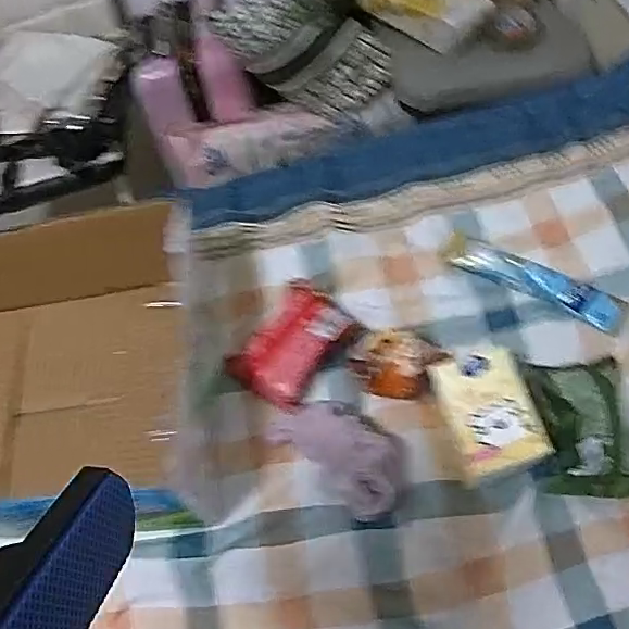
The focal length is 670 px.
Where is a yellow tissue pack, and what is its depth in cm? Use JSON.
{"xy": [491, 420], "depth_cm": 47.4}
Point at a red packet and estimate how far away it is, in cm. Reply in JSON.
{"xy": [293, 344], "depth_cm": 53.8}
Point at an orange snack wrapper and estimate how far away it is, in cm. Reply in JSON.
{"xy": [402, 366], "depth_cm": 51.1}
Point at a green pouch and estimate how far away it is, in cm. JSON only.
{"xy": [587, 429], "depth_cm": 47.5}
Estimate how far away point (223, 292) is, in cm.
58.9
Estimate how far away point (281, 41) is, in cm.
116.9
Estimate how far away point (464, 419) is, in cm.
47.6
